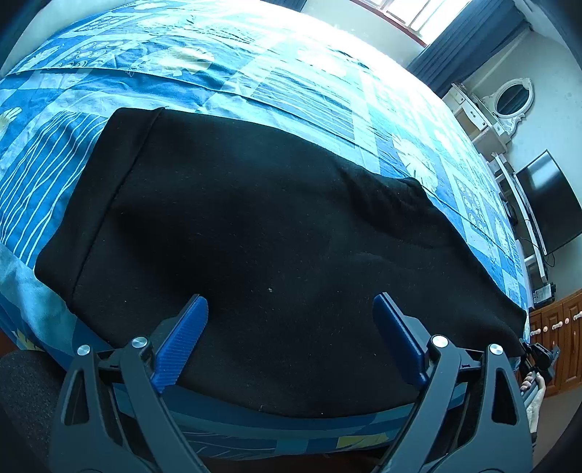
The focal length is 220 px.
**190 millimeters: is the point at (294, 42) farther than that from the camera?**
yep

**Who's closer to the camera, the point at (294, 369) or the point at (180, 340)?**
the point at (180, 340)

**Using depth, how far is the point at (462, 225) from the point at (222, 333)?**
approximately 415 millimeters

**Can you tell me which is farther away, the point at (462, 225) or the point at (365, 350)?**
the point at (462, 225)

